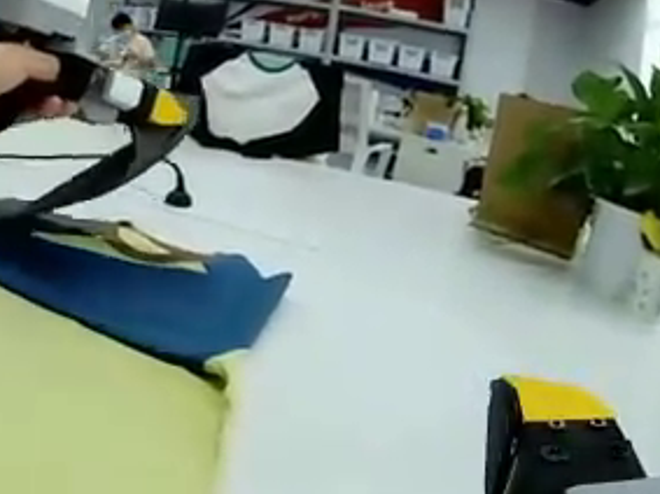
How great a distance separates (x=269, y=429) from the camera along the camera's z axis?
0.282 m

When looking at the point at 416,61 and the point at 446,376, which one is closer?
the point at 446,376

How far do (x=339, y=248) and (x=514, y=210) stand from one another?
0.414 m

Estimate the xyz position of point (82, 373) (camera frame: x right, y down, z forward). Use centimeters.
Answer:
(-14.9, 8.6, 27.5)

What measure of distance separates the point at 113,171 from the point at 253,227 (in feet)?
0.893

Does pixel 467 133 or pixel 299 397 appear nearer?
pixel 299 397

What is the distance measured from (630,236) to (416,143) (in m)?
2.413

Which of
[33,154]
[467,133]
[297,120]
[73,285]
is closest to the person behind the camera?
[73,285]

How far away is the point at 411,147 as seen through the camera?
9.694 feet

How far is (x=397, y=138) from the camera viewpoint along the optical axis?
3023mm

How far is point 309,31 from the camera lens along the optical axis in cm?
497.6

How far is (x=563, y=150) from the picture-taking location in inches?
27.08

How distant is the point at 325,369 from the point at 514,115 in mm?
681

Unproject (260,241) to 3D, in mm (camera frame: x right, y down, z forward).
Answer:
(-85, -7, 594)

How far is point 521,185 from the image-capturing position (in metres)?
0.715

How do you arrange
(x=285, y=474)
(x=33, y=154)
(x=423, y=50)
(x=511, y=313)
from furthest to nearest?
(x=423, y=50) → (x=33, y=154) → (x=511, y=313) → (x=285, y=474)

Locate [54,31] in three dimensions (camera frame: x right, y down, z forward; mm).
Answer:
(-175, -138, 259)

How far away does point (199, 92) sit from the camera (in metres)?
1.237

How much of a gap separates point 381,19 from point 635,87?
15.559ft

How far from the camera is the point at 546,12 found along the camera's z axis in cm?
463.0

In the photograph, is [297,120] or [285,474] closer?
[285,474]

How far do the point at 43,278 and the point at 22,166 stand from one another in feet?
1.291

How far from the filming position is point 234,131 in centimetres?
120.4
